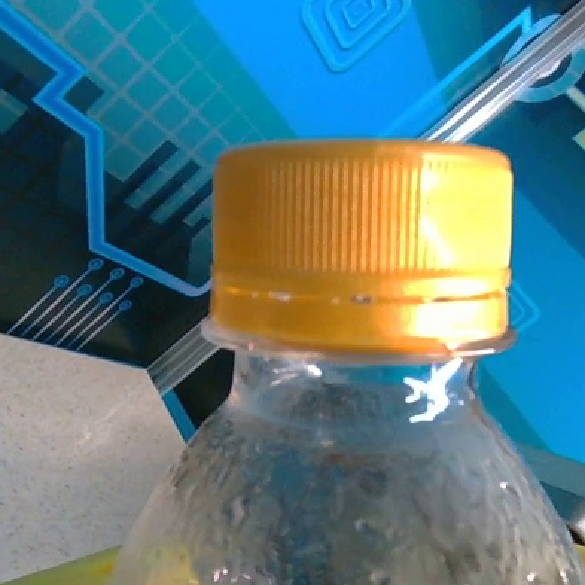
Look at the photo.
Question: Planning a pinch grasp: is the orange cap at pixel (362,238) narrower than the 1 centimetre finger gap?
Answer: No

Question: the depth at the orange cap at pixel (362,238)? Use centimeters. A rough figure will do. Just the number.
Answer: 7

